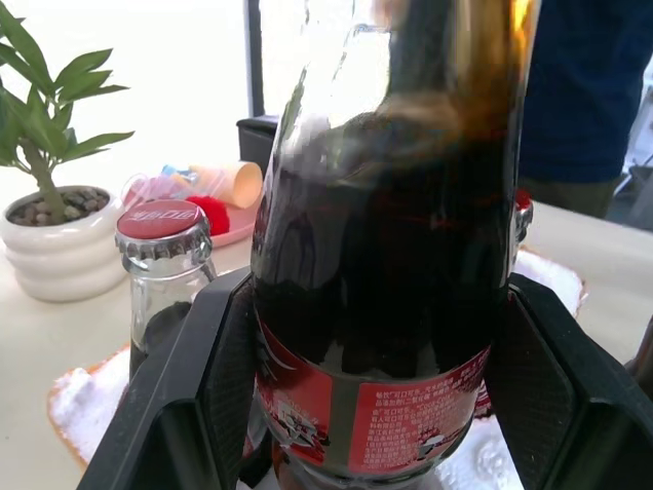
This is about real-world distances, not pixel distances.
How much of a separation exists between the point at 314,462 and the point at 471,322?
4.3 centimetres

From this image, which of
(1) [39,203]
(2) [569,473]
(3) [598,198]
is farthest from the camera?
(3) [598,198]

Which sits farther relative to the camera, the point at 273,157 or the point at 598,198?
the point at 598,198

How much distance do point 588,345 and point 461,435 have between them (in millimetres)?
35

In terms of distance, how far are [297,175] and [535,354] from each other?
0.163 feet

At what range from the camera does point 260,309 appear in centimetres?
7.7

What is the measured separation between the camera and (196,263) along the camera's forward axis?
0.148 metres

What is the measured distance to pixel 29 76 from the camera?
351 mm

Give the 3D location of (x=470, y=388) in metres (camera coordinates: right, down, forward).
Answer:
(0.028, 0.028, 0.077)

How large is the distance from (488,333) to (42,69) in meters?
0.429

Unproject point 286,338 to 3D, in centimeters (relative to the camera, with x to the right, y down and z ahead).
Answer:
(-0.7, 1.7, 7.2)

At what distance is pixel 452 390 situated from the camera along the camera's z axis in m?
0.074

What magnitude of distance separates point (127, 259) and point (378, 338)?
107 millimetres

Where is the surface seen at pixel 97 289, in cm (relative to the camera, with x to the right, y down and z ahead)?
(-22.3, 4.3, 39.2)

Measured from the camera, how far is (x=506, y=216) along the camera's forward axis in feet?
0.217

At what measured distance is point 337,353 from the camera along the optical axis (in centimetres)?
6.8

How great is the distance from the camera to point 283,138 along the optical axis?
0.071 m

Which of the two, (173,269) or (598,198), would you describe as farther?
(598,198)

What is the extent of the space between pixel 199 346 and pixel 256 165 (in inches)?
19.88

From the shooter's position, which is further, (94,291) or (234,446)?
(94,291)

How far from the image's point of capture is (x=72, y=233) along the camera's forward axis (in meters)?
0.364

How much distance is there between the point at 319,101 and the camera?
0.066m

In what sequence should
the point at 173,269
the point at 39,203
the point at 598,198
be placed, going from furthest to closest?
the point at 598,198, the point at 39,203, the point at 173,269
